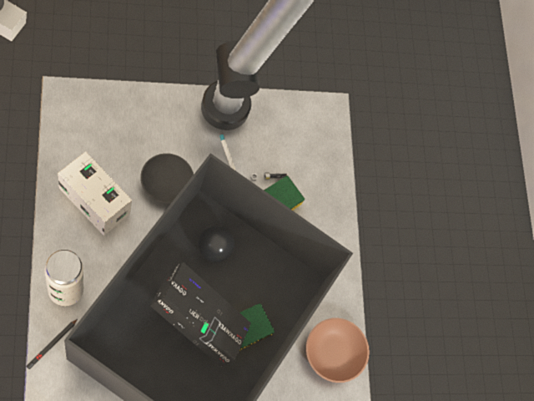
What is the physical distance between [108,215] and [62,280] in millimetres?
172

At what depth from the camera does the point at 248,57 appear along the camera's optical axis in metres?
1.517

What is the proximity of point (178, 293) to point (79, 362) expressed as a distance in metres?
0.202

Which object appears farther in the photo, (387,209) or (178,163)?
(387,209)

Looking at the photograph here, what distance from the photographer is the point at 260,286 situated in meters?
1.640

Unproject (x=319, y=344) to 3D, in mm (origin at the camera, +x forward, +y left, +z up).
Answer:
(1622, -97, -263)

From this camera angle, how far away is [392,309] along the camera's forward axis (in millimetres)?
2429

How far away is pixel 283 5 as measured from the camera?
1.377 meters

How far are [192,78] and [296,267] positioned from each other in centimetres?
104.4

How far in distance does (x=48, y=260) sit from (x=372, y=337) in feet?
3.885

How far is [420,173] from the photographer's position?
8.497 feet

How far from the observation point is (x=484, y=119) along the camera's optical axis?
8.840ft

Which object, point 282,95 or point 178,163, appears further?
point 282,95

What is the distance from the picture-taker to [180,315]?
145.6 centimetres

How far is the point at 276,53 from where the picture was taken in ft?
8.648

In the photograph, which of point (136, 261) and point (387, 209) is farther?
point (387, 209)

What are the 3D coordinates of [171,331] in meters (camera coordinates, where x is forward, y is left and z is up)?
(1.580, 0.170, -0.233)

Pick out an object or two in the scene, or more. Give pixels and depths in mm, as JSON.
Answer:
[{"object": "bowl", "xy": [337, 350], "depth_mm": 1625}]
